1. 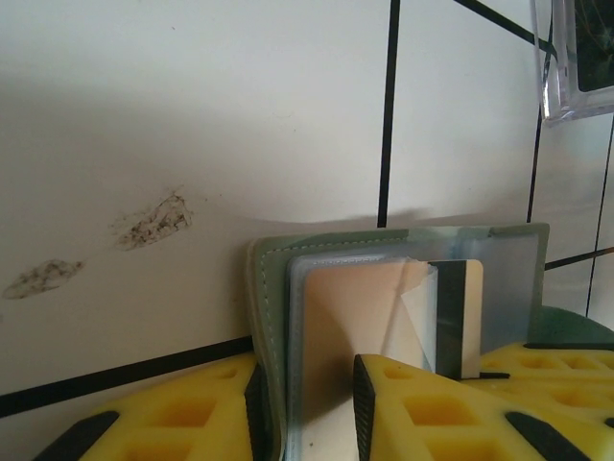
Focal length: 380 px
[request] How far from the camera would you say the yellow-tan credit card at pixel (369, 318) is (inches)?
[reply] 4 inches
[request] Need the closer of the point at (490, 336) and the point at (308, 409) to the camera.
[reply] the point at (308, 409)
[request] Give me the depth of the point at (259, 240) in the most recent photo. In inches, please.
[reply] 3 inches
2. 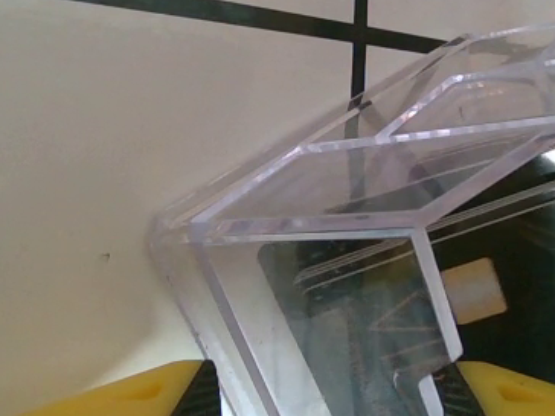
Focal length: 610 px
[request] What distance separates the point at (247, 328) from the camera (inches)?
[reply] 5 inches
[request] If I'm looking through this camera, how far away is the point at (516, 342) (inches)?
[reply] 4 inches
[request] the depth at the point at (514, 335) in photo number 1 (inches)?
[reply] 6 inches
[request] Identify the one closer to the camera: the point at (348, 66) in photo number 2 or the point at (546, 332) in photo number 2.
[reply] the point at (546, 332) in photo number 2
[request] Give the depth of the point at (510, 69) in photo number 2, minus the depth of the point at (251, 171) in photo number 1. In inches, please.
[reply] 1 inch
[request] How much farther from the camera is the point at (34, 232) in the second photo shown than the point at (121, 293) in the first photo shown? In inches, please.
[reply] 1 inch
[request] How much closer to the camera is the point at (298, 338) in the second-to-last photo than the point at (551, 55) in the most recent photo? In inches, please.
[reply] 1 inch
